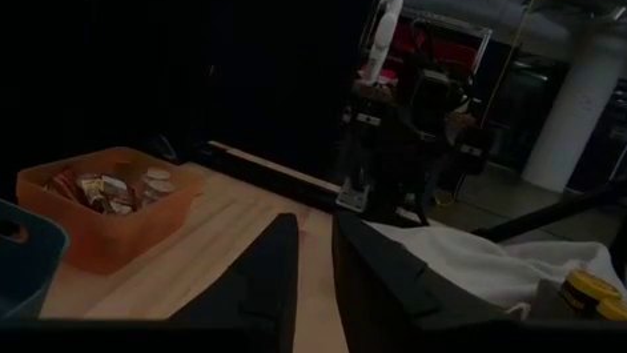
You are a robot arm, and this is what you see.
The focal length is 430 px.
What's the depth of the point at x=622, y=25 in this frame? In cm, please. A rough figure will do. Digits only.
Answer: 422
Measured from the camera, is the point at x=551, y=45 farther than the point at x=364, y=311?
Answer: Yes
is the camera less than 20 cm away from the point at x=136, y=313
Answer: No
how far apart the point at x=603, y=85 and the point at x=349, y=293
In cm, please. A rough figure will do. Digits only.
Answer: 511
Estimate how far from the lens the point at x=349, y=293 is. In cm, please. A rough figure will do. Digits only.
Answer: 9
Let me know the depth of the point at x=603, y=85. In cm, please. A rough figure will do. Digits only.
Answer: 430
